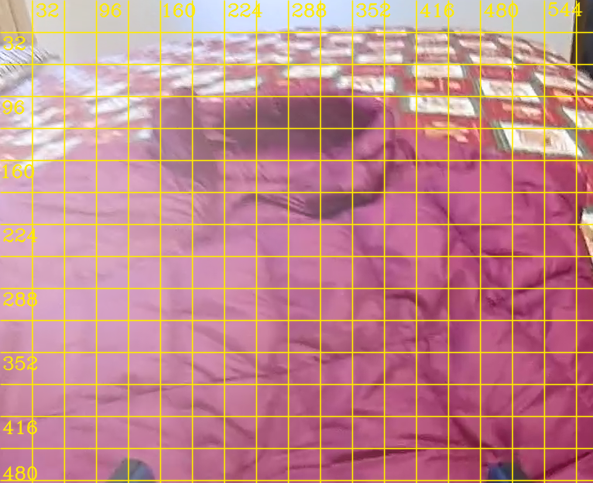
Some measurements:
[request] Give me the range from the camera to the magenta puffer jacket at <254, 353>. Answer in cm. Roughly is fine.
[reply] 18
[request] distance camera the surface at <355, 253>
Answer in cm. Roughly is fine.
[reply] 22
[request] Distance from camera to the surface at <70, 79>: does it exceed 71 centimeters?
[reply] Yep.
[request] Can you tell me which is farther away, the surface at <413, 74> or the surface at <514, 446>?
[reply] surface at <413, 74>
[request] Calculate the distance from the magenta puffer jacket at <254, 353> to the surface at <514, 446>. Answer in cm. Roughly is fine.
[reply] 10
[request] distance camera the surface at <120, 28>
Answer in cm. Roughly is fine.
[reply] 214
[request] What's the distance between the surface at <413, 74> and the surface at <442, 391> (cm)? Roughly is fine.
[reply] 60
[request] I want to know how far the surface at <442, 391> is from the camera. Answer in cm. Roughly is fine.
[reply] 15
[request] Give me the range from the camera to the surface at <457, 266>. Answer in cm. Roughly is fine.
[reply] 20
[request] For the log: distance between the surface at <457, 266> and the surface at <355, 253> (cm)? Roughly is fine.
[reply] 5
